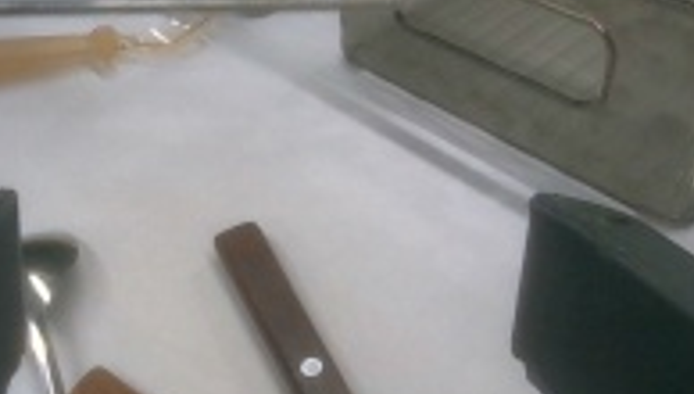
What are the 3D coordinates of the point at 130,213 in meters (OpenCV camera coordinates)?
(-0.079, 0.006, 0.275)

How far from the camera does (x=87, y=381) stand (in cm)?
21.1

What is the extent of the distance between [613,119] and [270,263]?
114mm

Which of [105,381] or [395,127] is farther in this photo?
[395,127]

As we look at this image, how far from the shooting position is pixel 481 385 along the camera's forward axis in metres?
0.23

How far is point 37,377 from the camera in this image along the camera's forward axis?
22.4cm

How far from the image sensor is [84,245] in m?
0.26

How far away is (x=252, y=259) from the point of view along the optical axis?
245 mm

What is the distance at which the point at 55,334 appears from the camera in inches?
9.30

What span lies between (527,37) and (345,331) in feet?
0.54

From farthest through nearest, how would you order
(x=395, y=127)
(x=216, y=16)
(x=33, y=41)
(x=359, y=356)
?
1. (x=216, y=16)
2. (x=33, y=41)
3. (x=395, y=127)
4. (x=359, y=356)

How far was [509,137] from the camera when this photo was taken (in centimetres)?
29.2

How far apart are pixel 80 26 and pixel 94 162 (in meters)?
0.11

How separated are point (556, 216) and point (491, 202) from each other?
0.587 ft

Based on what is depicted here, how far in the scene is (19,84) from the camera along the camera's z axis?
334 mm

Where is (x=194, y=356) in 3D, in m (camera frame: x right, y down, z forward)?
(-0.046, 0.048, 0.231)

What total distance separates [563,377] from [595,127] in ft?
0.58

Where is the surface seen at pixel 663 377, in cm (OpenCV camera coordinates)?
(3.0, 1.8, 8.4)

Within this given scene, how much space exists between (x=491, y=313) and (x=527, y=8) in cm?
16.5

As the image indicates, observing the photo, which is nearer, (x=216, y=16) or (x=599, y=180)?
(x=599, y=180)

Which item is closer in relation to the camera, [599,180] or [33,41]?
[599,180]

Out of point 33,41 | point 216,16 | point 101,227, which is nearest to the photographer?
point 101,227

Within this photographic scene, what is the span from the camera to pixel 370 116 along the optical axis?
0.31 metres
